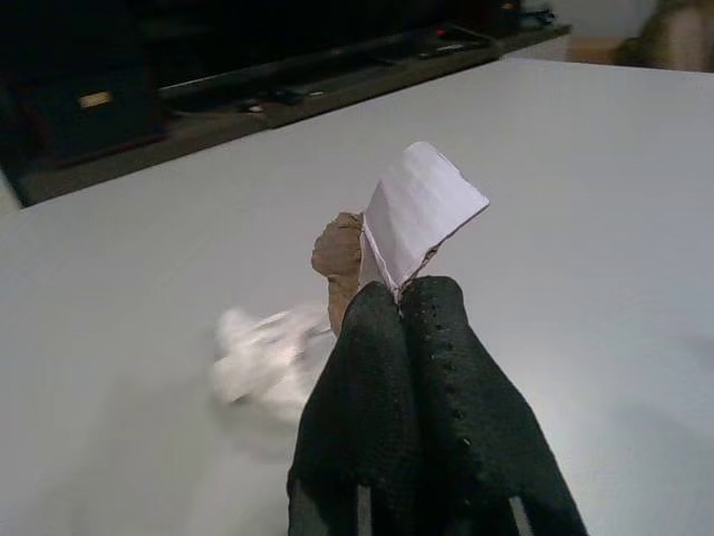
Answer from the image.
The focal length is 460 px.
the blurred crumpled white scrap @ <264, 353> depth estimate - 9.2 inches
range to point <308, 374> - 8.7 inches
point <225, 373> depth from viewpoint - 9.6 inches
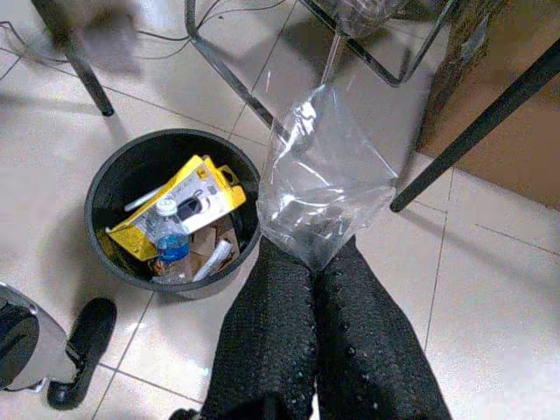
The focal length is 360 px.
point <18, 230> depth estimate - 26.9 inches
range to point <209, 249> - 22.4 inches
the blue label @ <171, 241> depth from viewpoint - 21.4 inches
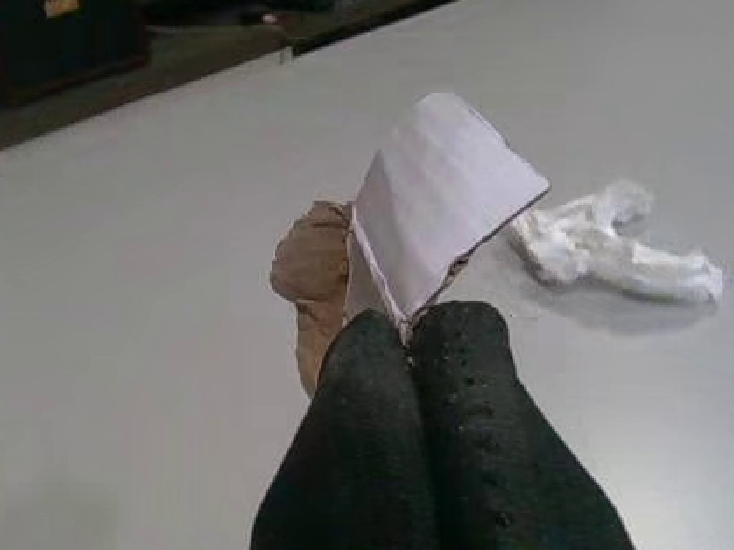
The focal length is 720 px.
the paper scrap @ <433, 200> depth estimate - 4.4 inches
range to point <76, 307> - 14.2 inches
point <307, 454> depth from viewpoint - 2.7 inches
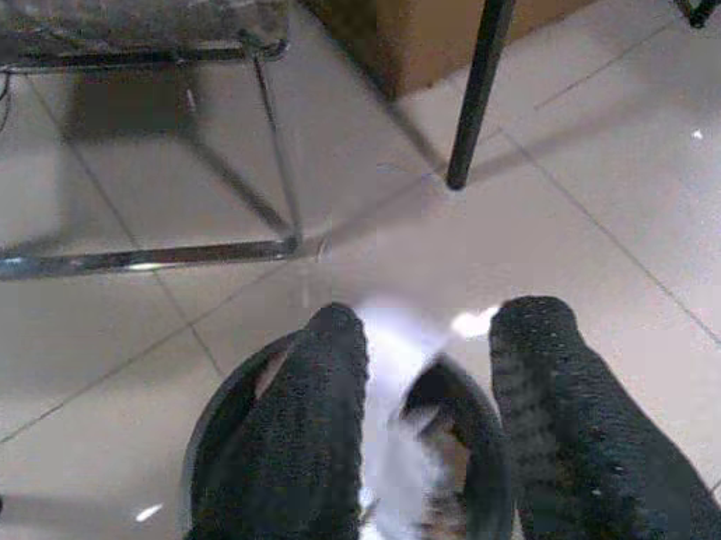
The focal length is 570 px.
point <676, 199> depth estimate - 32.2 inches
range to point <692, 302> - 29.6 inches
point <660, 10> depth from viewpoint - 37.4 inches
